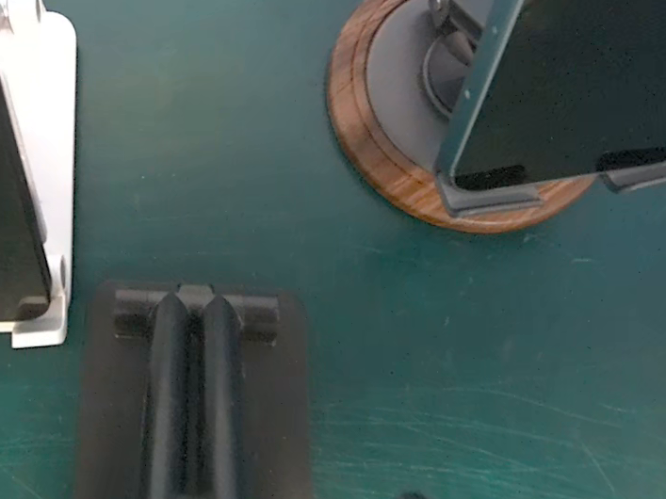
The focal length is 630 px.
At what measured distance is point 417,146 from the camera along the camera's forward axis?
0.739 ft

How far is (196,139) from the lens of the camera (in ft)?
0.730

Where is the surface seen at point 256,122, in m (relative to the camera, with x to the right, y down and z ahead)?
(-0.028, -0.043, 0.229)

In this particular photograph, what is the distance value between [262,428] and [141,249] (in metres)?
0.066

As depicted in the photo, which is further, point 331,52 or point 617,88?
point 331,52

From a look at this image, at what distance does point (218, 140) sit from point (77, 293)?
0.232ft

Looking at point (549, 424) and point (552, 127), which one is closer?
point (552, 127)

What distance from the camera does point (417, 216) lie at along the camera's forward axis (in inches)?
9.09

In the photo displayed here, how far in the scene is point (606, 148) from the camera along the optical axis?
0.194 meters

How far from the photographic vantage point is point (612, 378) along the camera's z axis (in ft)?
0.771

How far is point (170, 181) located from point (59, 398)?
0.256 ft

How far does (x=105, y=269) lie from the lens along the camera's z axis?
0.674 feet

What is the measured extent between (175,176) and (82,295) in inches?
1.99

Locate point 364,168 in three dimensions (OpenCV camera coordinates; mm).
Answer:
(8, -27, 227)

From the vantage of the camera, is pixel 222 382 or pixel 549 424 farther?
pixel 549 424

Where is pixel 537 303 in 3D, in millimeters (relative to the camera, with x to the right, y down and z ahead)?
(59, 14, 235)

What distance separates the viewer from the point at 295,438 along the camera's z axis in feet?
0.661

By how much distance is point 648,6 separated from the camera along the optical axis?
0.154m

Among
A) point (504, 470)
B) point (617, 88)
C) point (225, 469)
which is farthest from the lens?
point (504, 470)

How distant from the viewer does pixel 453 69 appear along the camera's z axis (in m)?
0.233

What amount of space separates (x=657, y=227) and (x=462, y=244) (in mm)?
61

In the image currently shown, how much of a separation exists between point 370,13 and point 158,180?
0.095 meters

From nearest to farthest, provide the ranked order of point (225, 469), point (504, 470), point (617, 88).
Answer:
point (225, 469) < point (617, 88) < point (504, 470)
